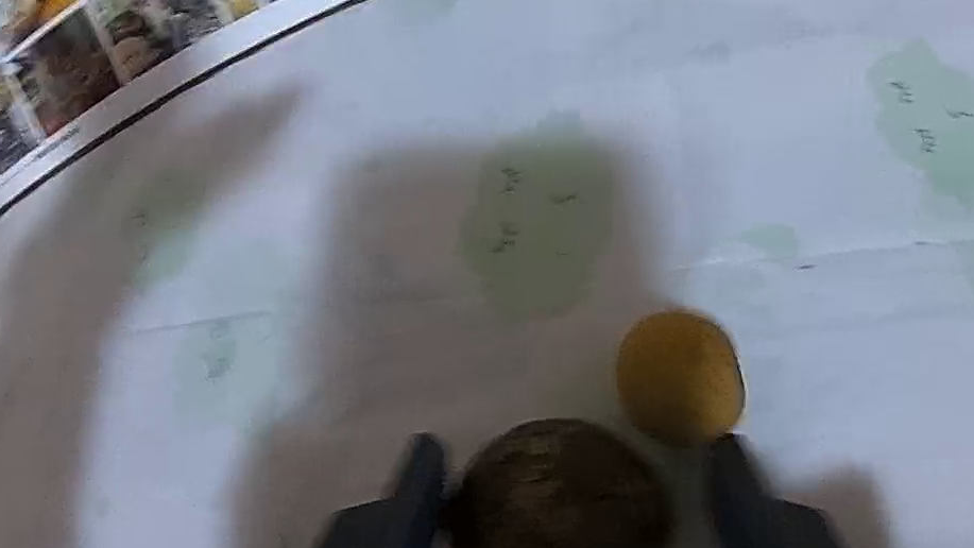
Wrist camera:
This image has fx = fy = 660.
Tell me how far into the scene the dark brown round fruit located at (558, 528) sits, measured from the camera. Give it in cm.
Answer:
~10.2 centimeters.
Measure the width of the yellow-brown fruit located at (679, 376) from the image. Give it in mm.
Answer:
~24 millimeters.
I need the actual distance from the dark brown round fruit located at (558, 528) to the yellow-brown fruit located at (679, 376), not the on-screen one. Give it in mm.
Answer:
~36 millimeters.
